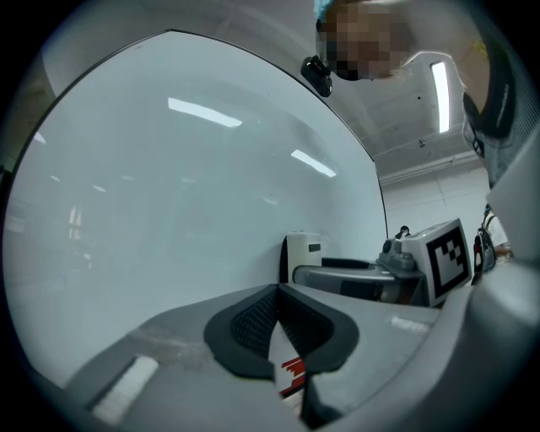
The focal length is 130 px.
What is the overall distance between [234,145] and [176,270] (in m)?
0.176

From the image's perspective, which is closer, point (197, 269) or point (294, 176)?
point (197, 269)

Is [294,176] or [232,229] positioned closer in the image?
[232,229]

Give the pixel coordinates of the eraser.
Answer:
(302, 251)

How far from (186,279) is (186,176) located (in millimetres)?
117

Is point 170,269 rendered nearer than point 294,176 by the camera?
Yes

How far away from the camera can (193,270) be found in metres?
0.122

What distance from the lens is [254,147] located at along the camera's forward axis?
0.595 feet

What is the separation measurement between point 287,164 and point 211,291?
0.727 feet

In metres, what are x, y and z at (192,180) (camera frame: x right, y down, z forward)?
(-0.093, -0.043, 0.131)

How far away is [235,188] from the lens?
0.159m

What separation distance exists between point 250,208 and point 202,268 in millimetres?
93

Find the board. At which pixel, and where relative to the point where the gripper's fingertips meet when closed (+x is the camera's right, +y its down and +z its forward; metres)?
(169, 194), offset (-0.121, -0.079, 0.006)

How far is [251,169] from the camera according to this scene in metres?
0.173

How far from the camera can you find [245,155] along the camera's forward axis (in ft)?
0.567

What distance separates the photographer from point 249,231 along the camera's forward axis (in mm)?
162

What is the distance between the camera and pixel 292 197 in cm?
20.8

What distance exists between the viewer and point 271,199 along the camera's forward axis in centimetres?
18.5

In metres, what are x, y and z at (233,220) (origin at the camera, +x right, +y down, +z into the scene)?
(-0.049, 0.004, 0.152)
